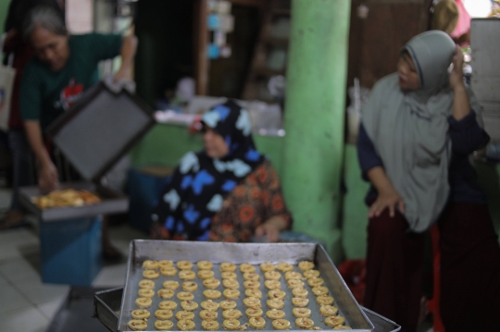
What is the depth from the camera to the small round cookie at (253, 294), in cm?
152.1
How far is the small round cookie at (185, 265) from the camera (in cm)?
164.5
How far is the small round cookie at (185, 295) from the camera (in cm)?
151.4
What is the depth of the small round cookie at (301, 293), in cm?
153.0
